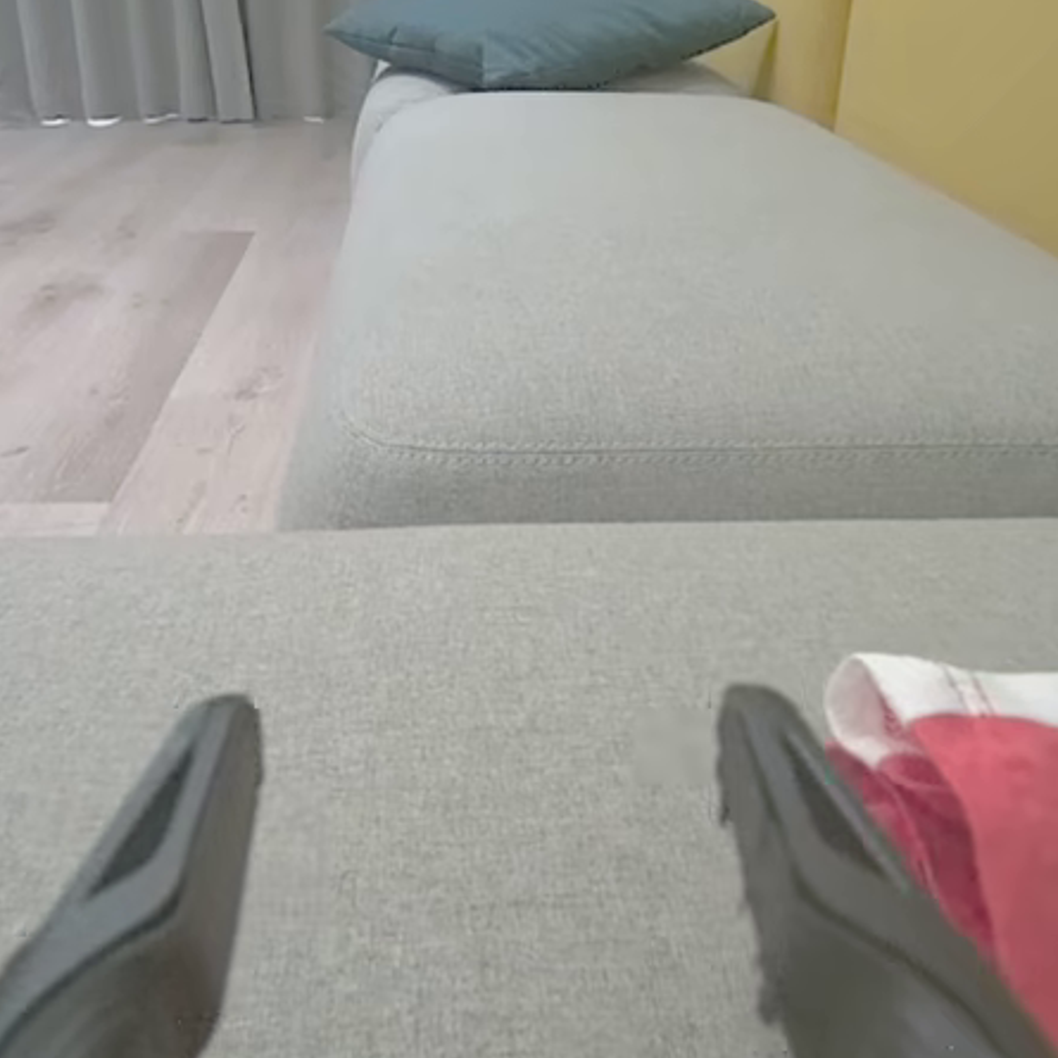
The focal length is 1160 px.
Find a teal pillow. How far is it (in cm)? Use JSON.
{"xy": [562, 20], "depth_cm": 153.8}
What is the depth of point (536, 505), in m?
0.588
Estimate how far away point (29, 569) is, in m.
0.411
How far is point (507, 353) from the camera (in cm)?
64.3
